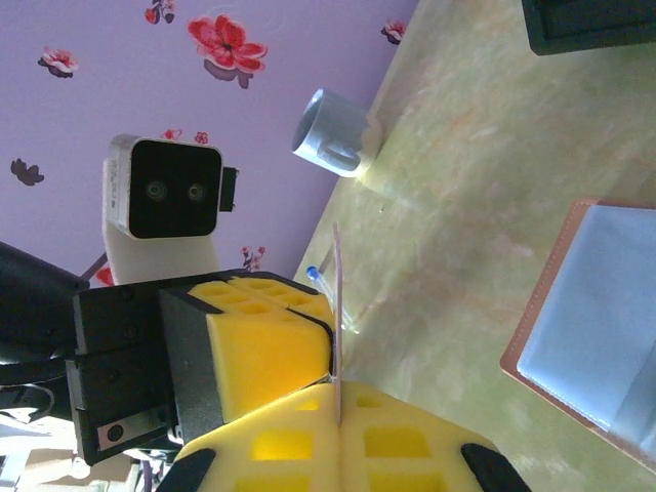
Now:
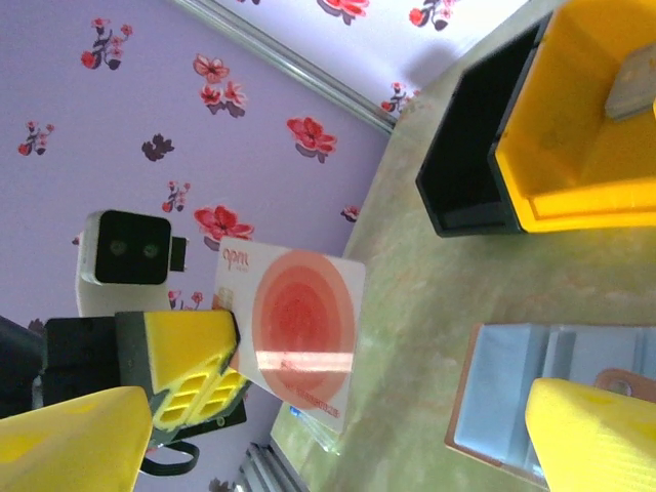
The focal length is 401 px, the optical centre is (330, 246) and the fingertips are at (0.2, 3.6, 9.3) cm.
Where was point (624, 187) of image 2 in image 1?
out of view
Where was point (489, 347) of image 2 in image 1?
[602, 242]
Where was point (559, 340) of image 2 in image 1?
out of view
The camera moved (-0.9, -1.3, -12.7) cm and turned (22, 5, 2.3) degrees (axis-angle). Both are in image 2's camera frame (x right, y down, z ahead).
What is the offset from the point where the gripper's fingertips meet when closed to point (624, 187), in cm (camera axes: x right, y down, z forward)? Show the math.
Same point in image 1: out of view, so can't triangulate
Depth by eye ≈ 23.1 cm
Right of the camera ≈ 17.2 cm
Down from the camera ≈ -3.5 cm
From the fingertips = (right, down, depth) − fingertips = (17.2, -3.5, 23.1) − (0.2, 3.6, 9.3) = (17.0, -7.1, 13.8) cm
Between the fingers? no
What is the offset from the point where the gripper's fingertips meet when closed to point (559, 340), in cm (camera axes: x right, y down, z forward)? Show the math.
Same point in image 1: out of view, so can't triangulate
Depth by eye ≈ 26.6 cm
Right of the camera = (x − centre x) × depth ÷ focal length = (559 − 330) × 26.6 ÷ 401 = 15.2 cm
Down from the camera = (y − centre y) × depth ÷ focal length = (340 − 246) × 26.6 ÷ 401 = 6.2 cm
From the fingertips = (right, down, depth) − fingertips = (15.2, 6.2, 26.6) − (0.2, 3.6, 9.3) = (15.0, 2.6, 17.3) cm
Between the fingers? no
